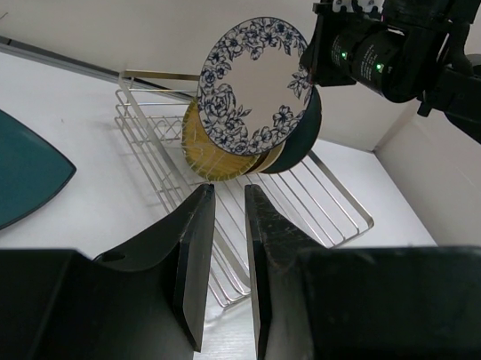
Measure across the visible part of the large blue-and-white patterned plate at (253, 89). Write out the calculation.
Real size ~ 20.1 cm
Edge pixels: (245, 22), (262, 152)
Size in the image = sqrt((262 - 245)**2 + (152 - 22)**2) = 131 px
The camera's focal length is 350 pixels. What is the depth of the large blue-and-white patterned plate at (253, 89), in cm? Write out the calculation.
Distance = focal length * real size / size in the image = 350 * 20.1 / 131 = 53.7 cm
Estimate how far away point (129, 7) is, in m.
0.66
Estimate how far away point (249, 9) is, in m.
0.72
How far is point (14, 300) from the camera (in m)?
0.03
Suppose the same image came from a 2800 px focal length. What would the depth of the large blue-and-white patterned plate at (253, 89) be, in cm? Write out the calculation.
Distance = focal length * real size / size in the image = 2800 * 20.1 / 131 = 429.6 cm
